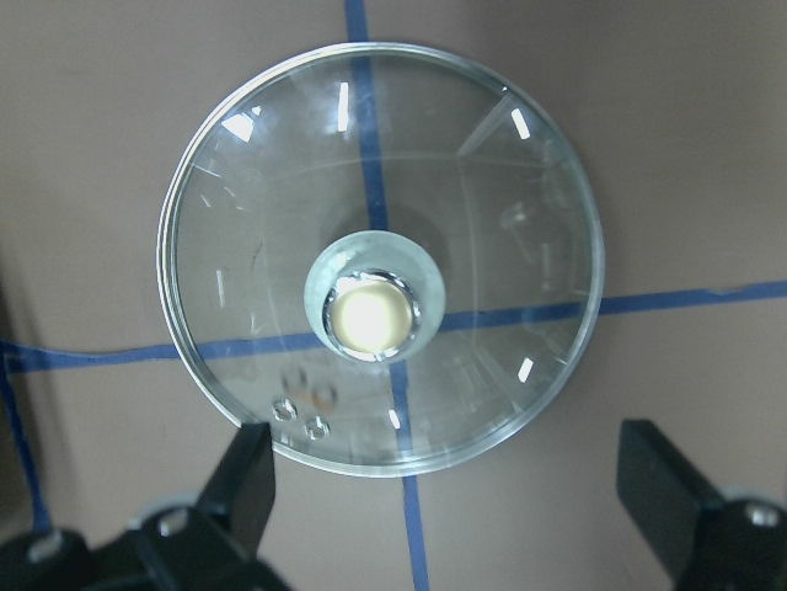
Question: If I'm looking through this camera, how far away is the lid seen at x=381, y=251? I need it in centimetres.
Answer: about 26.7 cm

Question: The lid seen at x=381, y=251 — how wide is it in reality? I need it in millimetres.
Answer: about 237 mm

